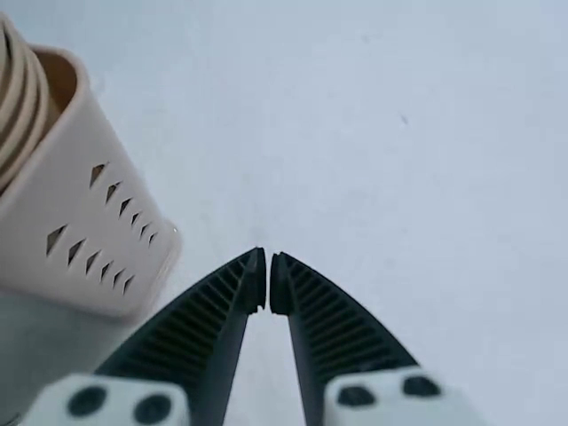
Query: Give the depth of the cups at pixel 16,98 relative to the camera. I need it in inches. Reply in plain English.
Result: The camera sees the cups at pixel 16,98 at a depth of 3.7 in.
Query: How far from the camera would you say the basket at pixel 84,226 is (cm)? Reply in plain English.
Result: The range from the camera to the basket at pixel 84,226 is 14.5 cm.
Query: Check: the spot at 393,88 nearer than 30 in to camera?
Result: yes
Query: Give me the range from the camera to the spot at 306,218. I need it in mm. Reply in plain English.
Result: In this image, the depth of the spot at 306,218 is roughly 282 mm.
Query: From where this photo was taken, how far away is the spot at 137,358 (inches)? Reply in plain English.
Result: In this image, the depth of the spot at 137,358 is roughly 3.4 in.
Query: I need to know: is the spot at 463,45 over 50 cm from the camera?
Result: no
